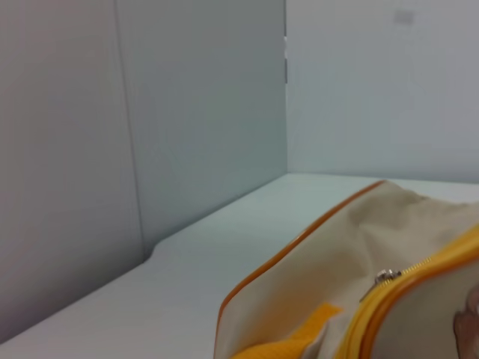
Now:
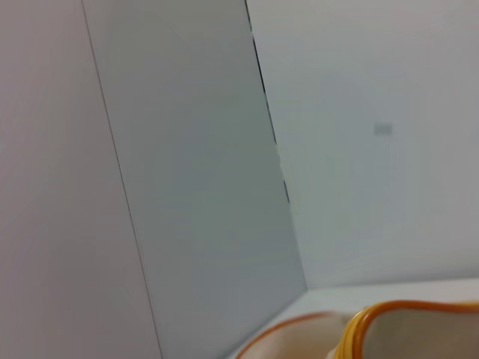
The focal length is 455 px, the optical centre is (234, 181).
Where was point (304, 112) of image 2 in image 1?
out of view
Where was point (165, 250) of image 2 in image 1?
[150, 105]
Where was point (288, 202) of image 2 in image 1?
[280, 82]
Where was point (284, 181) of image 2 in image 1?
[280, 58]
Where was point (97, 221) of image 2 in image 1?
[79, 55]
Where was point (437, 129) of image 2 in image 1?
[454, 23]
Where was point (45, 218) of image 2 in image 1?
[20, 37]
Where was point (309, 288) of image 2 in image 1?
[289, 172]
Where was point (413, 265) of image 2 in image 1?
[393, 162]
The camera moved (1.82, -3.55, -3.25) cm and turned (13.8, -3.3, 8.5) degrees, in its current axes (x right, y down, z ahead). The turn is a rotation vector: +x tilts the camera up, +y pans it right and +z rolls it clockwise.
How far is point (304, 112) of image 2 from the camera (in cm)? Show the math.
Match in image 1: out of view, so can't triangulate
Estimated depth ≈ 91.4 cm
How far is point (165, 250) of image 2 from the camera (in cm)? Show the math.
Match in image 1: (150, 105)
Lens distortion: small
With the camera's turn undone = (150, 105) rotated by (-13.8, 3.3, -8.5) degrees = (175, 226)
Shift in y = 226 - 250 = -24 px
Pixels from centre = 226 - 181 = 45 px
Depth = (focal length * move down - pixels from centre * move ahead) / shift = (455 * (-3.55) - 45 * (-3.25)) / (-24) = (-1615.25 - (-146.25)) / (-24) = -1469 / (-24) = 61.2 cm
